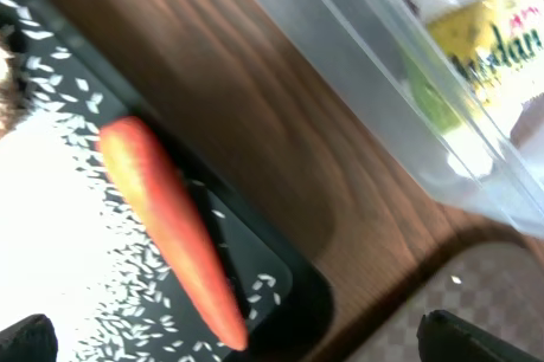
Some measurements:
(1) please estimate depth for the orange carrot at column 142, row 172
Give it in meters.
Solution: It's roughly 0.180 meters from the lens.
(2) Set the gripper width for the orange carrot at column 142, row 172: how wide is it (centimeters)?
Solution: 2.5 centimeters wide.
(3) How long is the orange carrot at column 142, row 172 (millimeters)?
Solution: Roughly 131 millimeters at its longest.
